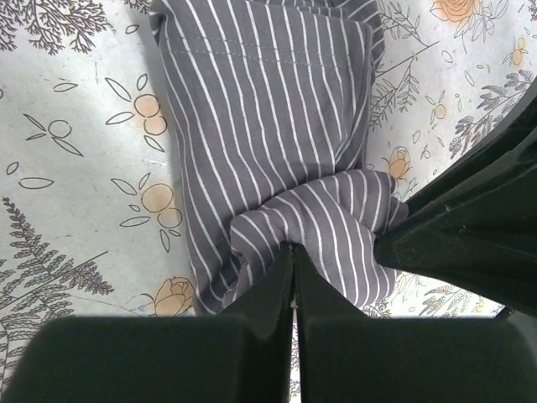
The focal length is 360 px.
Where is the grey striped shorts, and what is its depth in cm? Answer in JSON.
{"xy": [270, 60], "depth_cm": 14.4}
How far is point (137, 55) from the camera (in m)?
0.14
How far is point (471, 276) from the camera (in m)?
0.15
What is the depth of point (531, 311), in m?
0.13
